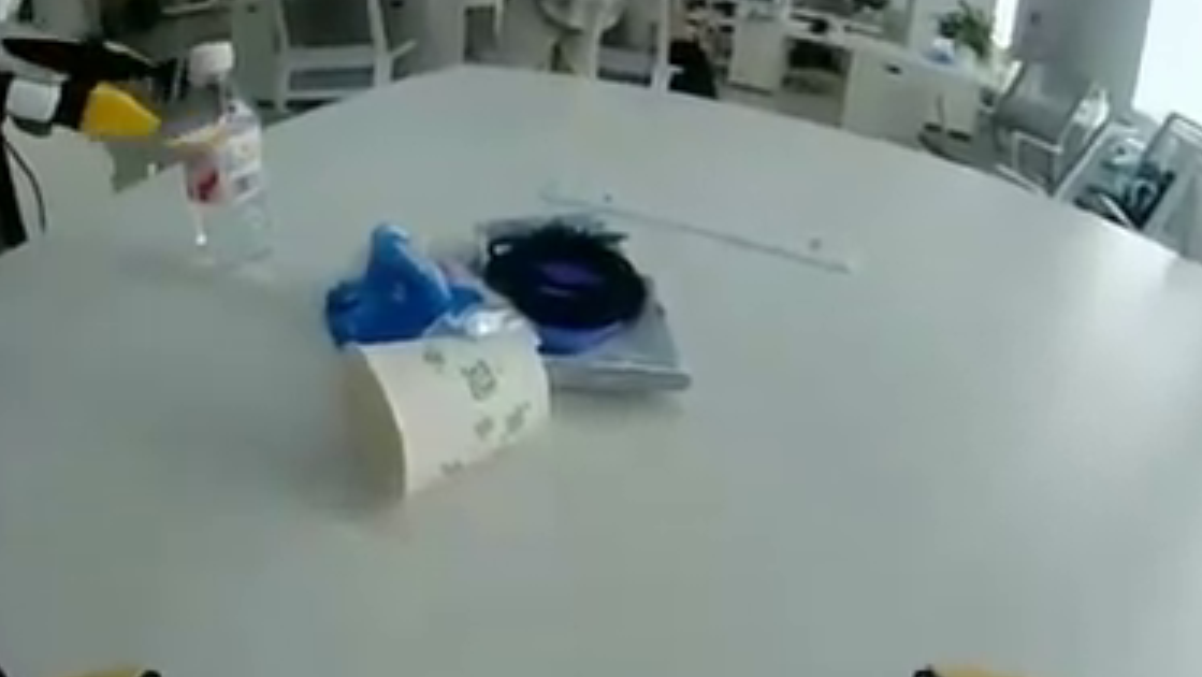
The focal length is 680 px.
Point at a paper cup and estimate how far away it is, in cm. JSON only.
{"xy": [439, 407], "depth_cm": 29.1}
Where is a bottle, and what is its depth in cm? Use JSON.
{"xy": [217, 140], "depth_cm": 41.6}
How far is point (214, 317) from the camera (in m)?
0.43
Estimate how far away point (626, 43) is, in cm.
242.3
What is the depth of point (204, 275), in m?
0.49
